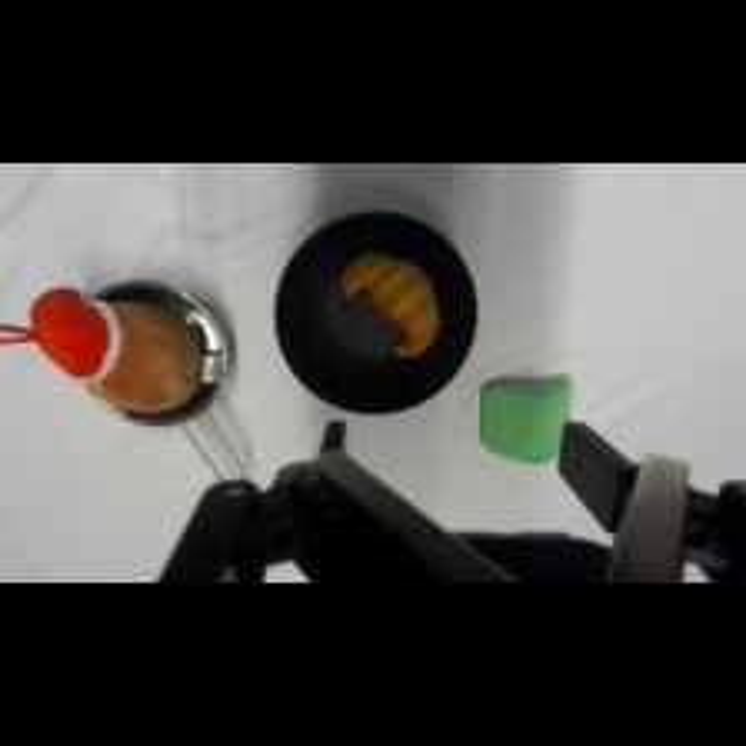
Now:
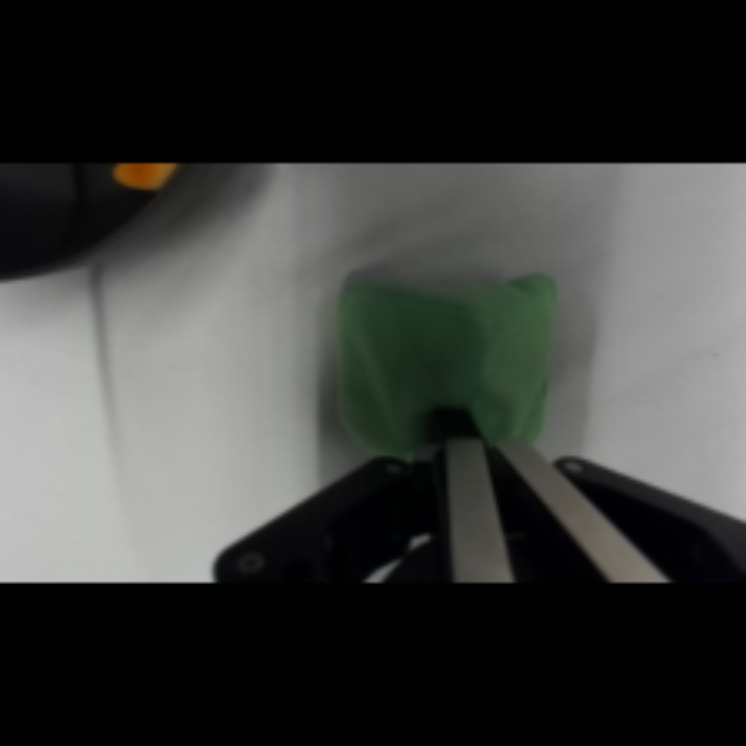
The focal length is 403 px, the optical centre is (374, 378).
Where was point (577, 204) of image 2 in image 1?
[581, 348]
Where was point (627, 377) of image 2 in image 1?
[602, 417]
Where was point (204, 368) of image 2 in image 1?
[418, 422]
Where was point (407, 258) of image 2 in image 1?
[508, 373]
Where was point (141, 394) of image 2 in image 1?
[390, 434]
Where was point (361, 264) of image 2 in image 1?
[488, 377]
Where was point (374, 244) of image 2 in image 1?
[494, 368]
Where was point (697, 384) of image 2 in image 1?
[633, 419]
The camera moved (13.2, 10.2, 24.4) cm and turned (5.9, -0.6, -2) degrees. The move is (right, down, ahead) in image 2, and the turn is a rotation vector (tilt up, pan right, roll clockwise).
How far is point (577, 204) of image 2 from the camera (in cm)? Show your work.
Same point in image 1: (581, 348)
Lens distortion: small
Corrected for the turn = (581, 348) rotated by (-5.9, 0.6, 2) degrees = (586, 397)
Disparity in y = 397 - 204 = 193 px
Pixels from centre = 397 - 378 = 19 px
Depth = (focal length * move down - pixels from centre * move ahead) / disparity = (403 * 10.2 - 19 * 24.4) / 193 = (4110.6 - 463.6) / 193 = 3647 / 193 = 18.9 cm
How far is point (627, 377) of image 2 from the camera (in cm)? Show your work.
Same point in image 1: (602, 417)
Lens distortion: small
Corrected for the turn = (602, 417) rotated by (-5.9, 0.6, 2) degrees = (609, 468)
Disparity in y = 468 - 377 = 91 px
Pixels from centre = 468 - 378 = 90 px
Depth = (focal length * move down - pixels from centre * move ahead) / disparity = (403 * 10.2 - 90 * 24.4) / 91 = (4110.6 - 2196) / 91 = 1914.6 / 91 = 21.0 cm
